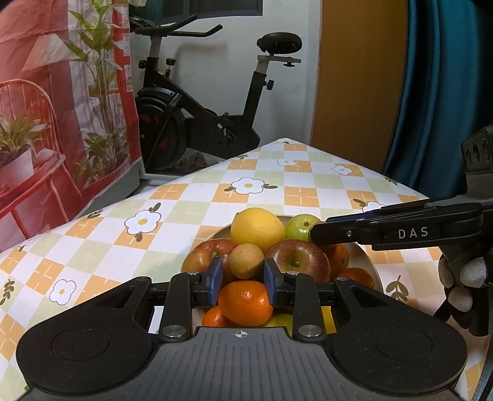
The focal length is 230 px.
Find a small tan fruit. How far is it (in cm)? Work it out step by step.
Pixel: (246, 260)
Edge pixels: (233, 274), (257, 246)
Span in the image = √((257 - 233)² + (274 - 246)²) = 37 px
True span ≈ 2.7 cm
Distance from the camera = focal length · true span / span in the image = 230 · 2.7 / 37 = 16.8 cm
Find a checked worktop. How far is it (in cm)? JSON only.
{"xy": [307, 190], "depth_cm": 36.6}
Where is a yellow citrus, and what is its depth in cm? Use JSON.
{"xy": [257, 228], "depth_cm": 21.8}
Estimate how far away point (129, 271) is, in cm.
23.6
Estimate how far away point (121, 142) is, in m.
0.975
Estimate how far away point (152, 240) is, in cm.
27.9
